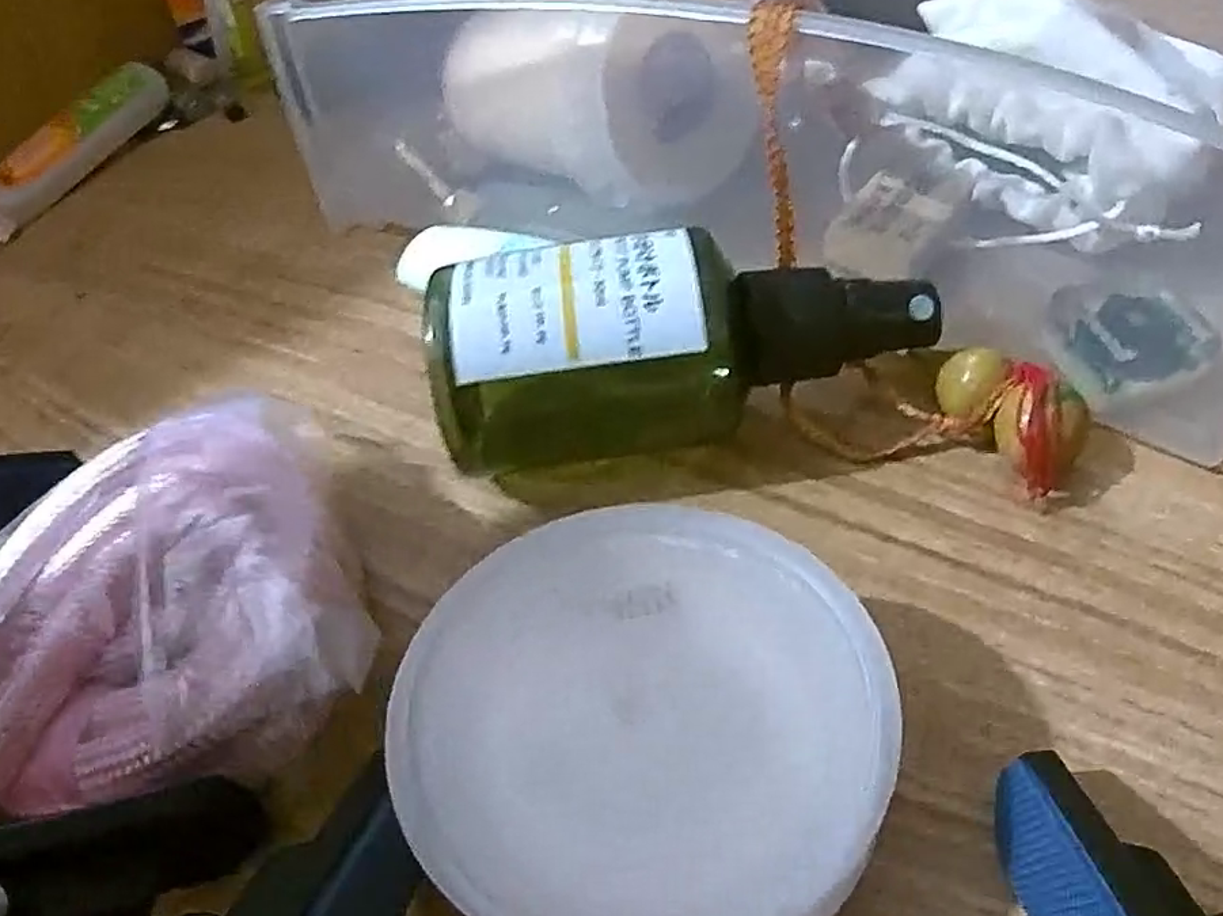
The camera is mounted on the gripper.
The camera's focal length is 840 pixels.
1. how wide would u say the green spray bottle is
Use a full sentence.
In reality, the green spray bottle is 38 millimeters wide.
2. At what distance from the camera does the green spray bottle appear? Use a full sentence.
The distance from the camera to the green spray bottle is 132 millimeters.
